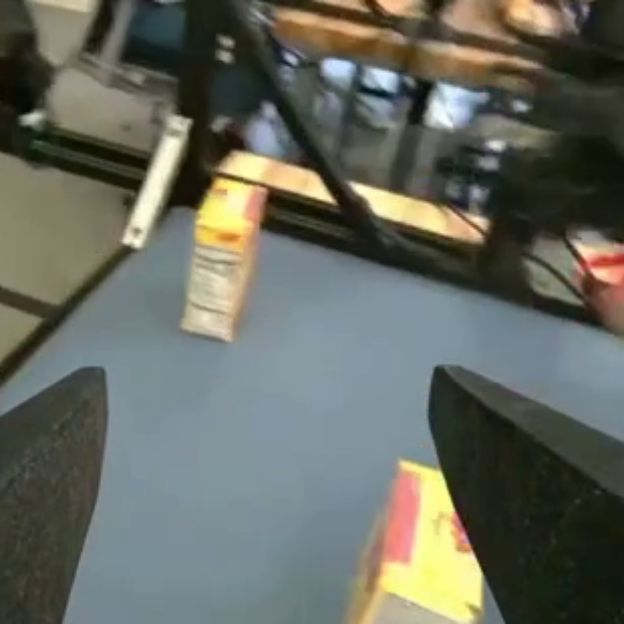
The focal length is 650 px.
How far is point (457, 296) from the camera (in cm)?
68.9
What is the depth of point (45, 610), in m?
0.077
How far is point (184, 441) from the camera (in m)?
0.486
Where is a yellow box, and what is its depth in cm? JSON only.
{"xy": [230, 216], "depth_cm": 52.0}
